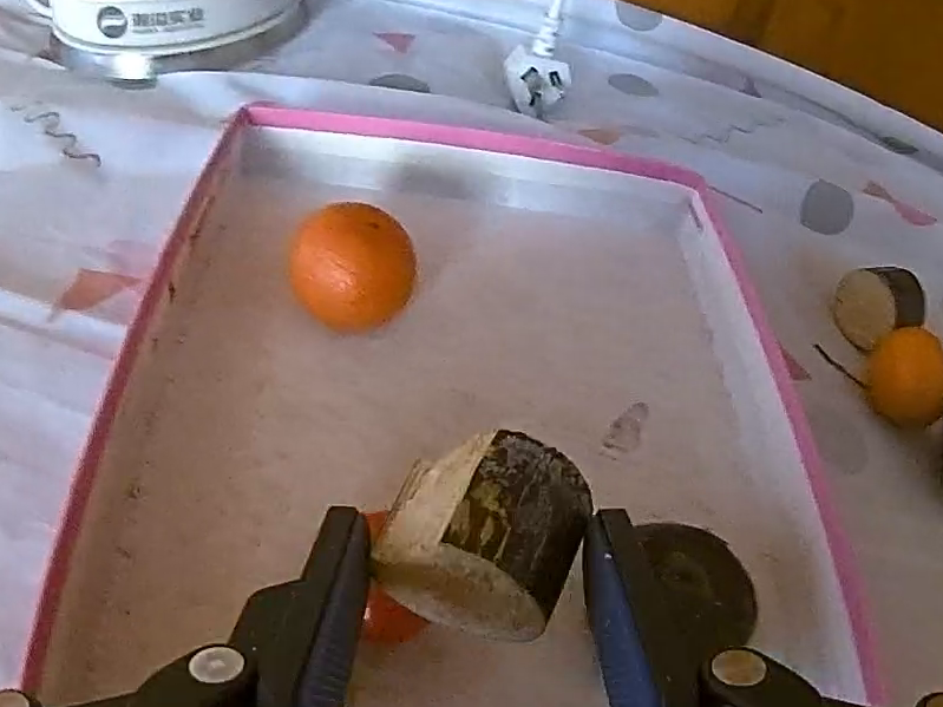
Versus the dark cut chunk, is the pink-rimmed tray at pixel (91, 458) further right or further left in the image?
left
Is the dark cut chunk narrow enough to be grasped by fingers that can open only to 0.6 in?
nope
